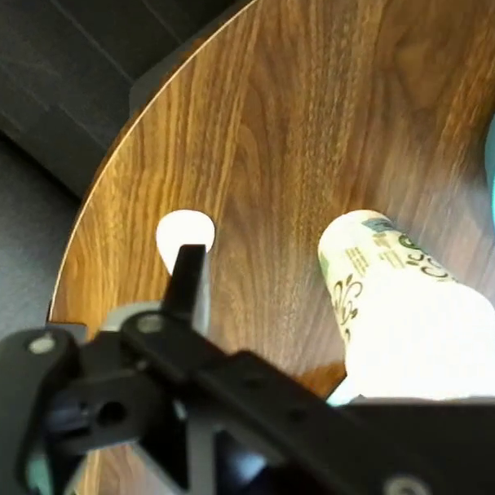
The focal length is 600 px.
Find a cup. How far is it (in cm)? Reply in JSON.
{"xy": [373, 275], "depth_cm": 34.5}
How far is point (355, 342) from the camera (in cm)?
33.0
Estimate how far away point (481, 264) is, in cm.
46.5
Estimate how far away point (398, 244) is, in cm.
37.3
